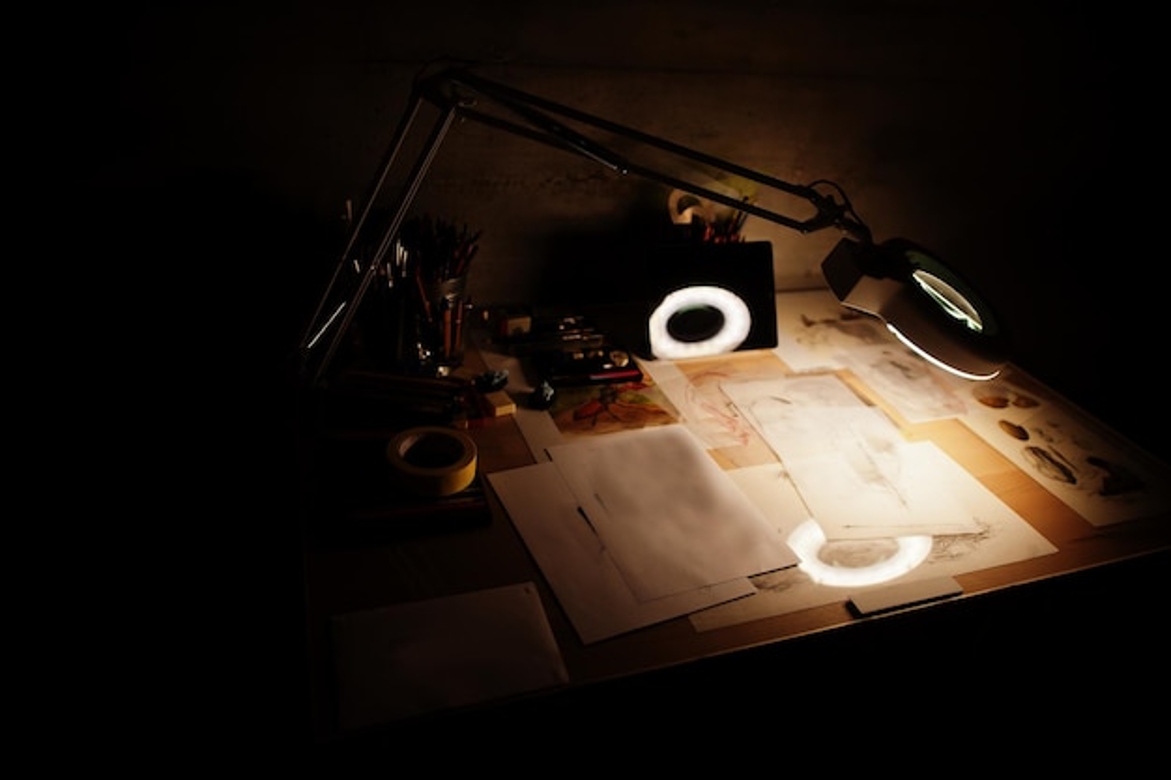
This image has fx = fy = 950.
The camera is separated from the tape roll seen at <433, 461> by 110.9cm.
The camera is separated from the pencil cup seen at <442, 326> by 132.3cm.
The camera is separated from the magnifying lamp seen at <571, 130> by 100.3cm.
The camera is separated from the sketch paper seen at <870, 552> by 109.0cm.
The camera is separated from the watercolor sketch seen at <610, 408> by 130.5cm.
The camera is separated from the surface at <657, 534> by 108.8cm.
